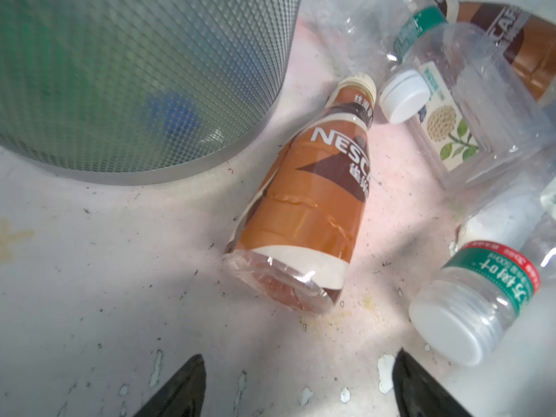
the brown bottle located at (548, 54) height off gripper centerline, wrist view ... up: 120 millimeters
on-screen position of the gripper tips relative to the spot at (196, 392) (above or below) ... above
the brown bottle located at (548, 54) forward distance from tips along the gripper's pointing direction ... 160 millimeters
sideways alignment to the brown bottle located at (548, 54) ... right: 202 millimeters
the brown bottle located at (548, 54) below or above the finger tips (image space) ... above
